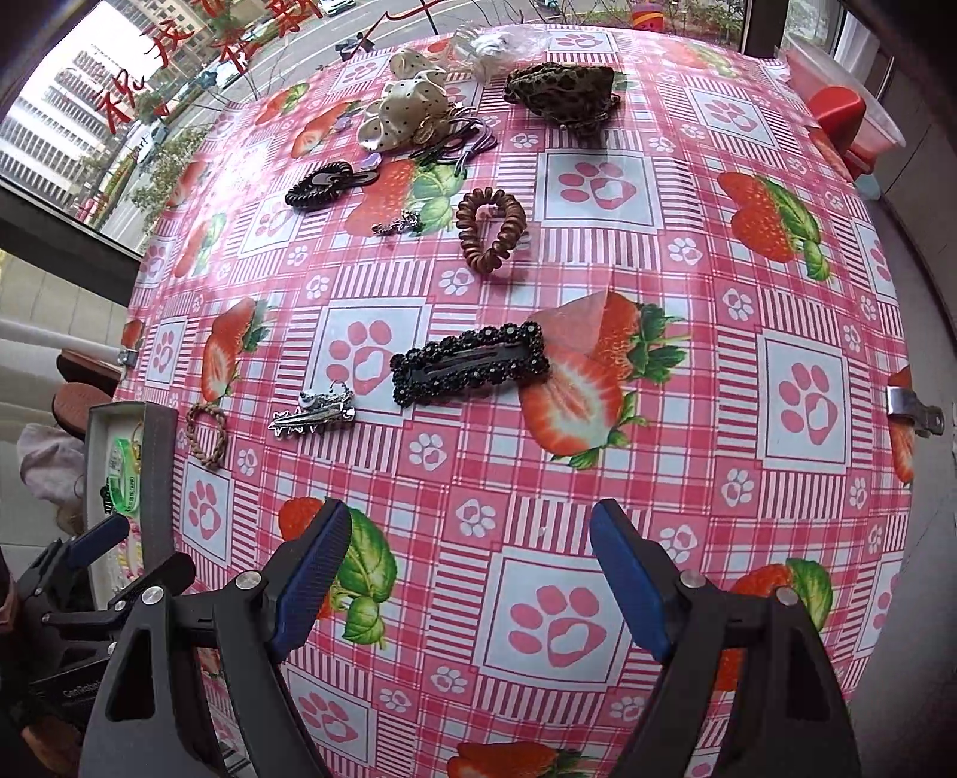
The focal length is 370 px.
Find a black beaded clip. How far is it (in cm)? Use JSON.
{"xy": [472, 362], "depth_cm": 17.7}
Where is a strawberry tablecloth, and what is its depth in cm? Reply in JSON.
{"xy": [687, 298], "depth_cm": 16.0}
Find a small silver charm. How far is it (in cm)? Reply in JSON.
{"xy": [397, 225], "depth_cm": 21.3}
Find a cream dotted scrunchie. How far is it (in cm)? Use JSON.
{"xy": [407, 111], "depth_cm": 20.7}
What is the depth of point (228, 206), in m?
0.289
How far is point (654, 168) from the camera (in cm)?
17.7
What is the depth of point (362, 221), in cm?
22.5
